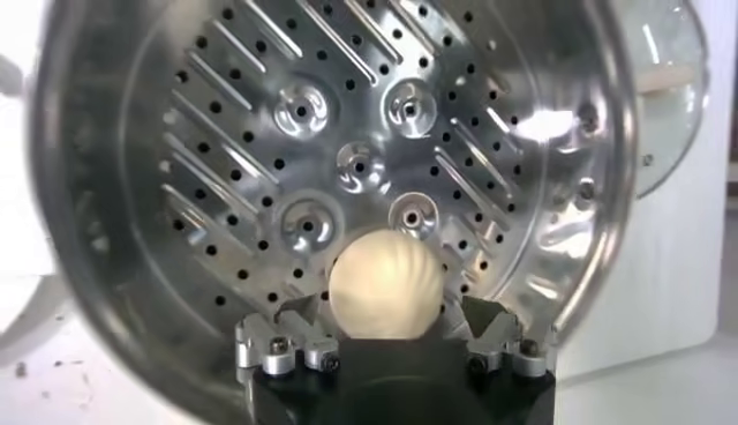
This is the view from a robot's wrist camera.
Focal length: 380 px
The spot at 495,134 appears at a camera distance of 27.8 centimeters.
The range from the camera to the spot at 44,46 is 17.9 centimeters.
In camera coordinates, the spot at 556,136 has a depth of 26.8 centimeters.
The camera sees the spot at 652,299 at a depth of 52.3 centimeters.
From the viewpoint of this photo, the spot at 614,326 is 51.3 centimeters away.
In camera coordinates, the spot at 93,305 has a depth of 17.8 centimeters.
